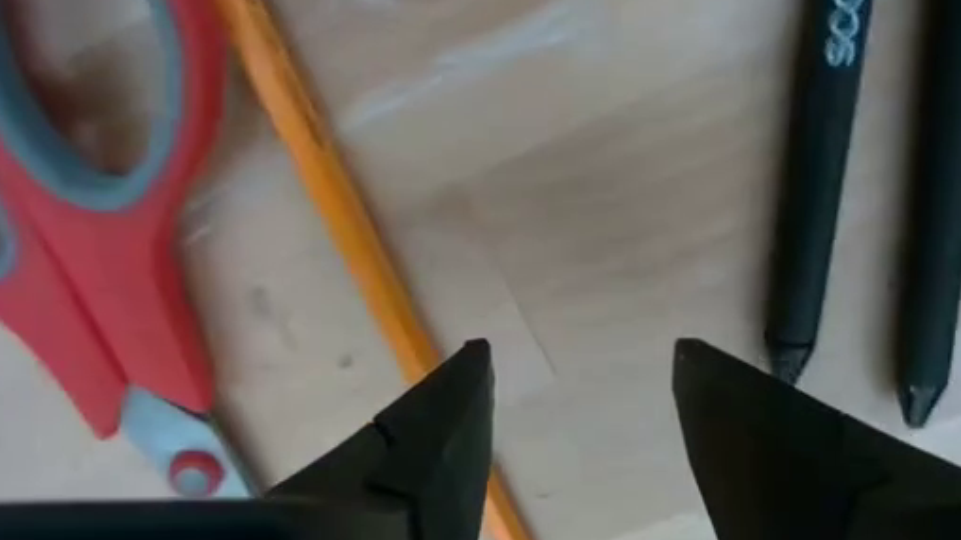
The red-handled scissors located at (55, 191) sideways from the fingers: how far?
Should be 8.0 cm left.
Give me the fingertip distance to the orange pencil located at (344, 212).
Distance is 4.8 cm.
What's the camera's distance to the red-handled scissors located at (55, 191)?
9.0 cm from the camera.
